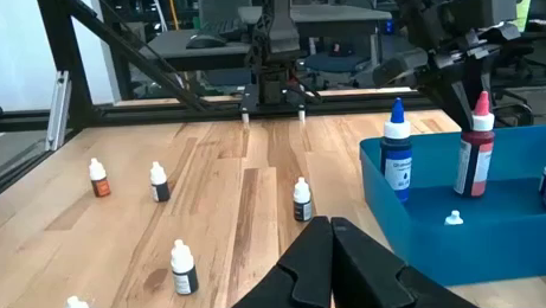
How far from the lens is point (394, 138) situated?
41.3cm

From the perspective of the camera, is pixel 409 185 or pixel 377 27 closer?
pixel 409 185

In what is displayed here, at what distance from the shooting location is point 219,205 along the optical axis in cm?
45.9

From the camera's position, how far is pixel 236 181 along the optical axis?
0.516 meters

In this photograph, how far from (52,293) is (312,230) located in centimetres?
33.4

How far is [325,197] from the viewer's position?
0.464m

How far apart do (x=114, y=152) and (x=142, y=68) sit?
0.206m

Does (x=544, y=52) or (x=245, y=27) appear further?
(x=544, y=52)

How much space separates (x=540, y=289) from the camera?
30.2 cm

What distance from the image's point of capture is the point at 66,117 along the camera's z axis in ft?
2.309

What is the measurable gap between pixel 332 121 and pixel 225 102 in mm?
227

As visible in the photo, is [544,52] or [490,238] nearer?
[490,238]

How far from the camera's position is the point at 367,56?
134.59 inches

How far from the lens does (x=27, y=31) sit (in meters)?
2.527

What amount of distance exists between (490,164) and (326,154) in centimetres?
22.1

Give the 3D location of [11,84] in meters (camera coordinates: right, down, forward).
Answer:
(-1.621, -0.429, 2.464)

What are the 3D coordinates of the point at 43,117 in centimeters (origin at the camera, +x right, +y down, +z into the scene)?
(-42.4, -6.6, 73.1)

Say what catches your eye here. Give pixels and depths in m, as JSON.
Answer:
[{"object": "blue-capped bottle", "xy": [396, 148], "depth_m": 0.416}]
